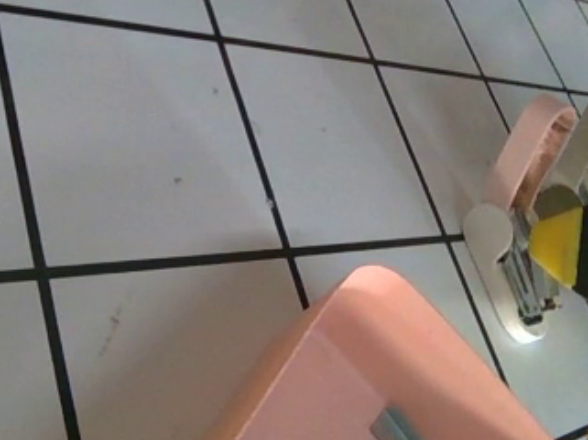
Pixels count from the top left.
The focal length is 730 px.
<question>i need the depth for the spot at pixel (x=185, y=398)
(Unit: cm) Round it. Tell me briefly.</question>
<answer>Relative to the camera, the spot at pixel (x=185, y=398) sits at a depth of 23 centimeters.</answer>
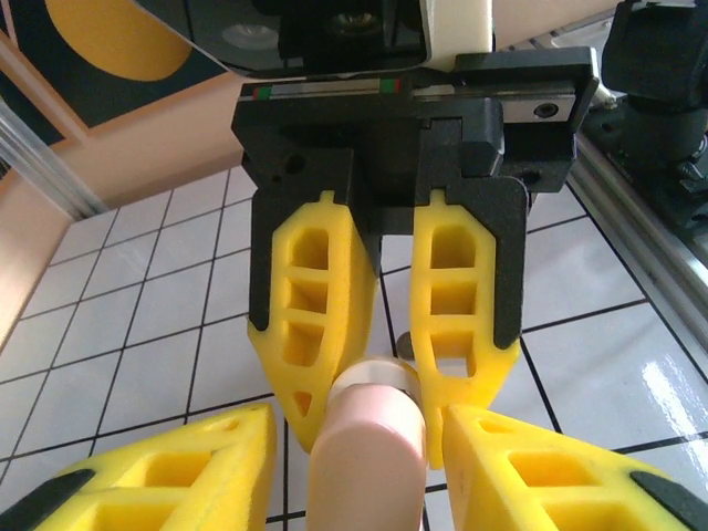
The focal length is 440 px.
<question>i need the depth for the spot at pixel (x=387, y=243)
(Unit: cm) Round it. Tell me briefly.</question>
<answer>Relative to the camera, the spot at pixel (x=387, y=243) sits at a depth of 46 centimeters.</answer>
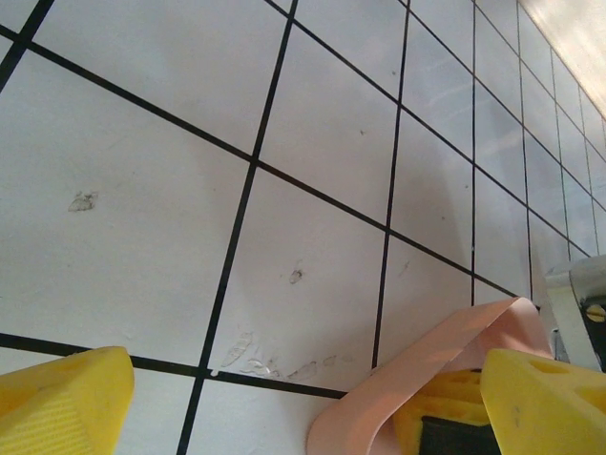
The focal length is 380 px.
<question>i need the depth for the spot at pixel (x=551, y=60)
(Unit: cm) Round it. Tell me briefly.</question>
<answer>Relative to the camera, the spot at pixel (x=551, y=60) sits at a depth of 52 centimeters.</answer>
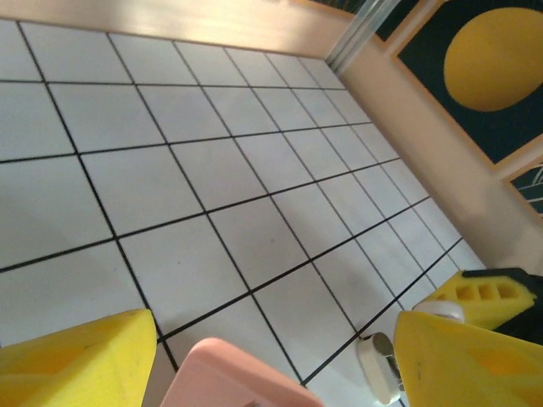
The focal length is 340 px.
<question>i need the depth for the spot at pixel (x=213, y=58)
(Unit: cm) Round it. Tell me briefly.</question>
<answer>Relative to the camera, the spot at pixel (x=213, y=58) sits at a depth of 55 centimeters.</answer>
